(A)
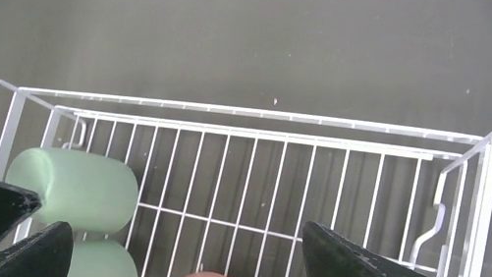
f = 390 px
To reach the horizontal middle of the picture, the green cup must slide right.
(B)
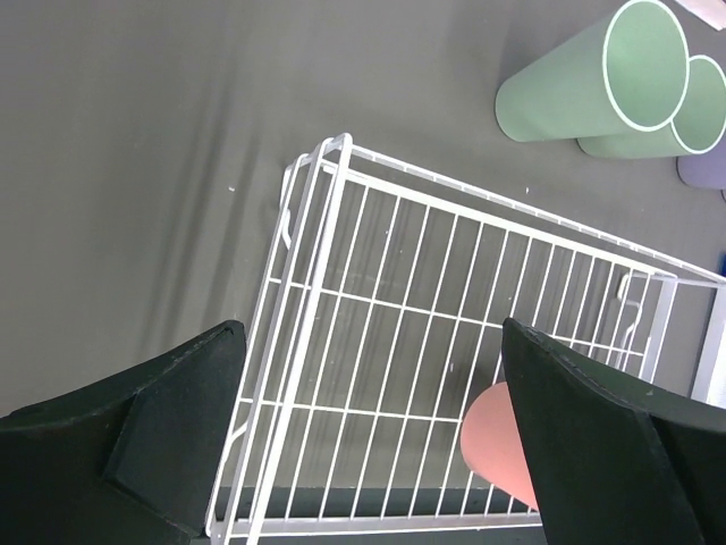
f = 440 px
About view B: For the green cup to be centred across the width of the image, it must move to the left.
